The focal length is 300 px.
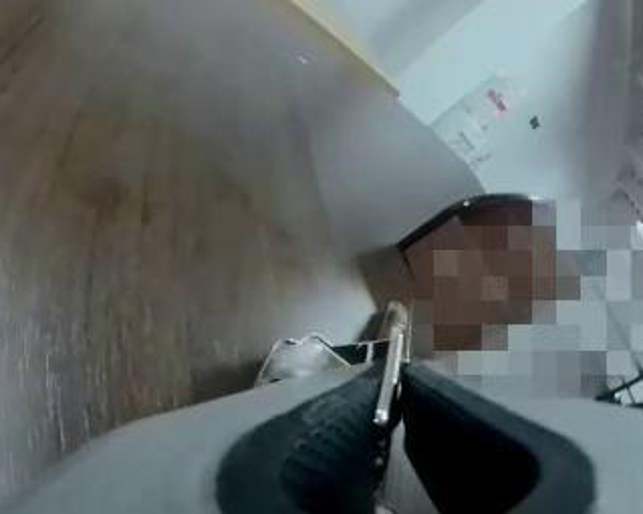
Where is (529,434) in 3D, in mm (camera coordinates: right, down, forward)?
(49, 48, 61)

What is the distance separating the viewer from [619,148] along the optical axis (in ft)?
9.721

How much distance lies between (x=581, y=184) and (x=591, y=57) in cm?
289.7

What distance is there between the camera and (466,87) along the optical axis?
5.187 ft

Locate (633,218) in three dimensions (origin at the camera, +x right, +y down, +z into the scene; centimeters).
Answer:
(543.2, -52.1, 356.8)

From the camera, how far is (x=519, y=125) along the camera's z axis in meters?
2.293

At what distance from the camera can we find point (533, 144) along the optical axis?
256.4 centimetres

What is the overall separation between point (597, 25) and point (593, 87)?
80.5 cm

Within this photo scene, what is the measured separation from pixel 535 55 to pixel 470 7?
1.016 metres

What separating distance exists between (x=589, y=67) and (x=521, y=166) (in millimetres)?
1352

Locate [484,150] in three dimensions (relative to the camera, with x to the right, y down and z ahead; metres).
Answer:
(1.550, -1.028, 2.520)

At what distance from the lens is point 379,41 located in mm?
1468

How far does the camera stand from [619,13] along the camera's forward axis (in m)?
1.185

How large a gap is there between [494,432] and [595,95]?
372.5cm

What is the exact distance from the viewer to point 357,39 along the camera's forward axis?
779 mm

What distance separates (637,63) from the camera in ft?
5.131

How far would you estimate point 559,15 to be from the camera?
3.619 feet
